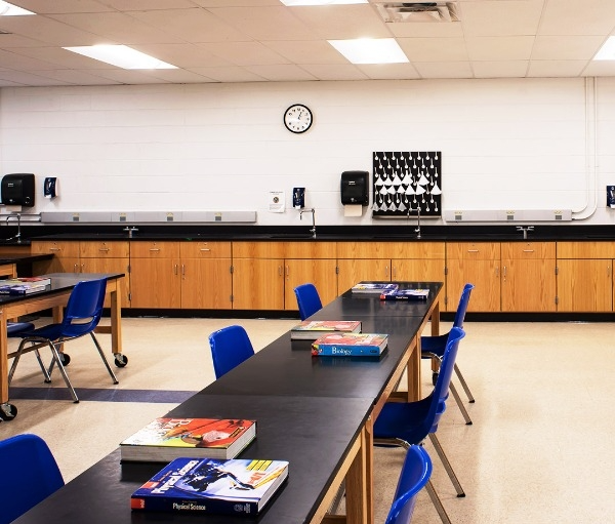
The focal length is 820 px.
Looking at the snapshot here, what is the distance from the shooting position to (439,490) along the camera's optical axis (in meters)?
3.88

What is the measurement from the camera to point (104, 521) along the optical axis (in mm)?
1654

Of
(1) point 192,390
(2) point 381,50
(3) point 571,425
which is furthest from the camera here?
(2) point 381,50

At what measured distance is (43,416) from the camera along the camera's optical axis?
5262mm

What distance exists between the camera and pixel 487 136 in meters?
9.23

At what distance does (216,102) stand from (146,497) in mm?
8300

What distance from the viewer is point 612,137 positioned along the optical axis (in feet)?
29.6

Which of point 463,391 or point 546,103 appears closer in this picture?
point 463,391

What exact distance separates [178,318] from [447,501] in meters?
6.03

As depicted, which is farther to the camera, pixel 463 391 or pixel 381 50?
pixel 381 50

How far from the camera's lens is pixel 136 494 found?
1.72 meters

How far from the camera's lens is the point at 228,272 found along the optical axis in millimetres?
9156

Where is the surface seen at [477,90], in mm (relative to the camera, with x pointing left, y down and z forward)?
(-1909, -1926, 9188)

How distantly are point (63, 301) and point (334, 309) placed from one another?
2.36 metres

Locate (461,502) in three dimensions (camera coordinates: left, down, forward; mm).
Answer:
(-705, 1100, 3730)

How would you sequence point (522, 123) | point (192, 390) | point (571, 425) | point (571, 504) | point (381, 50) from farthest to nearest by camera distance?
point (522, 123)
point (381, 50)
point (192, 390)
point (571, 425)
point (571, 504)

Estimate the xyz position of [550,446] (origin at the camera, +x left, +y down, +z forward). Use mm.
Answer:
(-1358, 1029, 4555)

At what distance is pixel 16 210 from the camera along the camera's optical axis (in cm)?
1005

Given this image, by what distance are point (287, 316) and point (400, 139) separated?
2397 millimetres

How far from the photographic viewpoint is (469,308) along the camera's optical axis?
348 inches

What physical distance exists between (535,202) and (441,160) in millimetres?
1155

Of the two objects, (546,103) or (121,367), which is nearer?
(121,367)

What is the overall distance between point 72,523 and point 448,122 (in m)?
8.18
